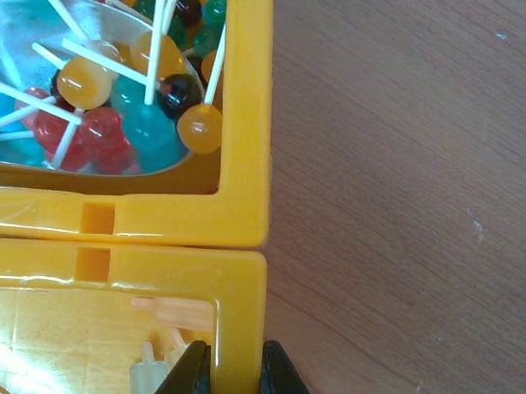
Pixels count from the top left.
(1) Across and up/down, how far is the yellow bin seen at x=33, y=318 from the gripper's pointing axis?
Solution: left: 8.0 cm, down: 2.2 cm
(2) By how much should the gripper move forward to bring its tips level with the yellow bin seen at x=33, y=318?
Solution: about 4.3 cm
